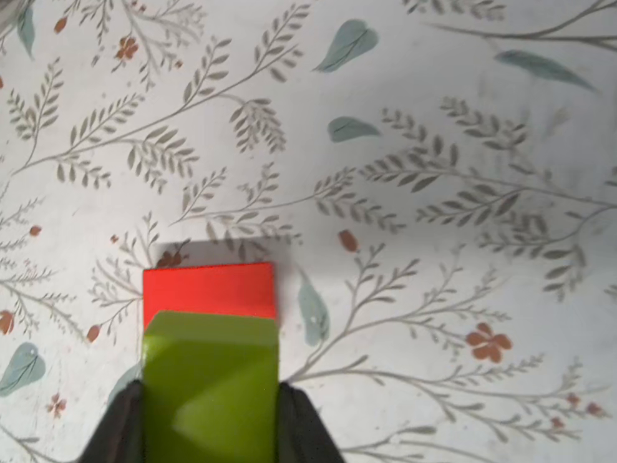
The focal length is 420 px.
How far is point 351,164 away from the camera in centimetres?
20.0

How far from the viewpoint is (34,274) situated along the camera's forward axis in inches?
7.99

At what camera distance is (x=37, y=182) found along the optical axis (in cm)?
20.6

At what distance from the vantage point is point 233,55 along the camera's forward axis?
0.672 ft

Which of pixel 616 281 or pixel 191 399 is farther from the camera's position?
pixel 616 281

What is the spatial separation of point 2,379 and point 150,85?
164mm

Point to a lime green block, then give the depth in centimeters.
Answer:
[210, 453], 9.2 centimeters

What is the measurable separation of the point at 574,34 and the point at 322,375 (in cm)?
17.4

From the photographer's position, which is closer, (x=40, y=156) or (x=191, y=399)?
(x=191, y=399)

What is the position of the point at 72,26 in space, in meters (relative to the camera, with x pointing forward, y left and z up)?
(0.209, 0.136, 0.110)

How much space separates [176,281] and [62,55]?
142 mm

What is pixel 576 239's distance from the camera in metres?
0.196

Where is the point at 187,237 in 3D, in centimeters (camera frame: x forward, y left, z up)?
(20.1, 6.0, -0.3)

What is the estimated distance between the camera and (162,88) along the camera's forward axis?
206mm

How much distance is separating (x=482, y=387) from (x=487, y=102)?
0.362ft

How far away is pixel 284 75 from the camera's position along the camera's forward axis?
0.204m

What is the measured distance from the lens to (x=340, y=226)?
7.84 inches
